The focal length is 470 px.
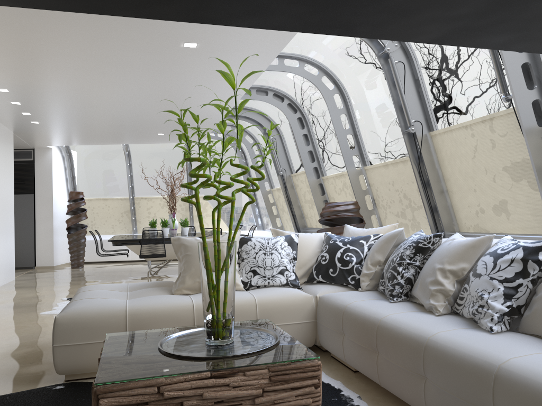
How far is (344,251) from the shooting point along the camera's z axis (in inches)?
152

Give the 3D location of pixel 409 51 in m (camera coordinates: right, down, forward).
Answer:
(1.47, -1.60, 4.95)

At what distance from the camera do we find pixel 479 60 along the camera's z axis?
4.17 meters

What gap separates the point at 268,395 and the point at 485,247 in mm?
1459

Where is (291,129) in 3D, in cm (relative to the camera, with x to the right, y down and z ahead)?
(35, -127, 807)

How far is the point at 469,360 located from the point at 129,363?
1.47 m

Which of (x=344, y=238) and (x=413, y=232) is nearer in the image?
(x=344, y=238)

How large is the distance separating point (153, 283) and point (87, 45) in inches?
102

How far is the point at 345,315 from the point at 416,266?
56 cm

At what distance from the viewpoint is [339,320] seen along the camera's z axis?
3180 mm

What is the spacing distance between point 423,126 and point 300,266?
2176 mm

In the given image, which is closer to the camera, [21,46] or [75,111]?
[21,46]

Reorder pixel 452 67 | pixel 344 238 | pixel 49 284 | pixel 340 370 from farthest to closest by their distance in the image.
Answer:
pixel 49 284 → pixel 452 67 → pixel 344 238 → pixel 340 370

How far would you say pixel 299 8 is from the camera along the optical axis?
24 cm

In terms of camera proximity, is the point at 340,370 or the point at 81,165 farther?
the point at 81,165

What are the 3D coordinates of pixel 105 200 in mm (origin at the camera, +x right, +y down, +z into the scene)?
(-4417, -78, 12533)

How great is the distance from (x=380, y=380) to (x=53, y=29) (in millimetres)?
4179

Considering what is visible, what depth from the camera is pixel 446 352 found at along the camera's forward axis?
2.11 metres

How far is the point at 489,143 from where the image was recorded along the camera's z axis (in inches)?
168

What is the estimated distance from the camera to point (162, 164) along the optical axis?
12441mm

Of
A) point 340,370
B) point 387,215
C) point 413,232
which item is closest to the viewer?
point 340,370

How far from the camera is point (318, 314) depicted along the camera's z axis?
3.53 metres

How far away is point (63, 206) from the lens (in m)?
11.9
